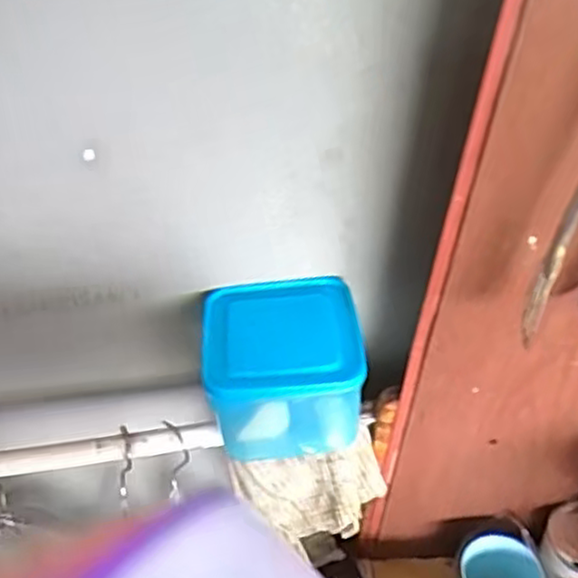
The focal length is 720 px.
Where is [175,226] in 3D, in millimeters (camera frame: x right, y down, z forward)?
(-97, -54, 619)

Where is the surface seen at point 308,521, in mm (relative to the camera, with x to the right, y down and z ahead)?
(20, 230, 716)

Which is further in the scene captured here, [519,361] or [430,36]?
[519,361]

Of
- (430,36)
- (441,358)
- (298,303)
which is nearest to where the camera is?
(430,36)

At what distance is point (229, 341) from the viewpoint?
1.943 feet

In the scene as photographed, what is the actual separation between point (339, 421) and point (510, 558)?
0.244m

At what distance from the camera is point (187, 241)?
2.066 ft

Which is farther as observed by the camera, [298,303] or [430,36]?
[298,303]

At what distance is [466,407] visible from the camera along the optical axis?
616 mm

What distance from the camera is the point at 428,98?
1.836 feet

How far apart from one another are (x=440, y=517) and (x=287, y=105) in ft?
1.475

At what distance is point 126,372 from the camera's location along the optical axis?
715mm

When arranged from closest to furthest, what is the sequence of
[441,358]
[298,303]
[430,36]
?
[430,36], [441,358], [298,303]

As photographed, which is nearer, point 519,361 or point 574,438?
point 519,361

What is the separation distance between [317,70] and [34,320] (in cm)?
34.7

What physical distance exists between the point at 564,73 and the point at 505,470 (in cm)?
41.2

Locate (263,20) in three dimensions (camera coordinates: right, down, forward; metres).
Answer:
(-0.018, -0.190, 0.503)

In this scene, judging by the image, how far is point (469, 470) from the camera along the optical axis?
683 mm

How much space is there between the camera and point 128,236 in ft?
2.021

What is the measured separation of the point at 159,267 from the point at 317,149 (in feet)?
0.597

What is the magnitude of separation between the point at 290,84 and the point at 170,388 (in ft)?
1.125

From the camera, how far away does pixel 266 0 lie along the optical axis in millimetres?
488

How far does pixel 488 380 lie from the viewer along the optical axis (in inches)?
23.25
